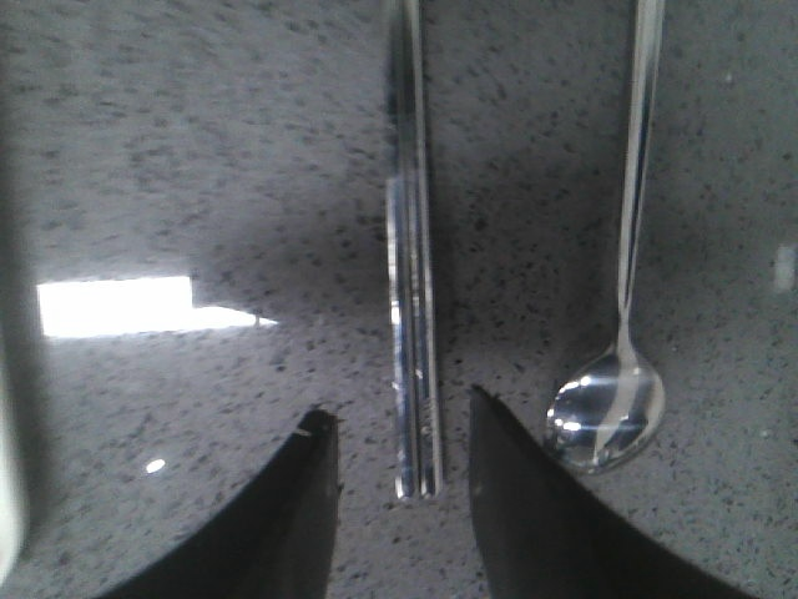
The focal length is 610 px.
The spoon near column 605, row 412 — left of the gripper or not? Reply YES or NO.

NO

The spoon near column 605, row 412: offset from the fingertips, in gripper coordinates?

right by 6.3 cm, down by 3.6 cm and forward by 7.2 cm

